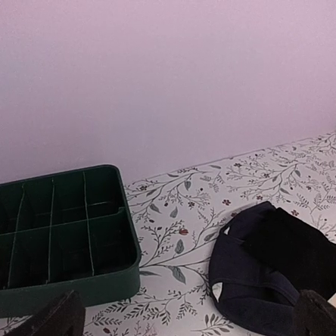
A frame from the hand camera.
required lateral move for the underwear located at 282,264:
Right
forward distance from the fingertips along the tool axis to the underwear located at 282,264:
8 inches
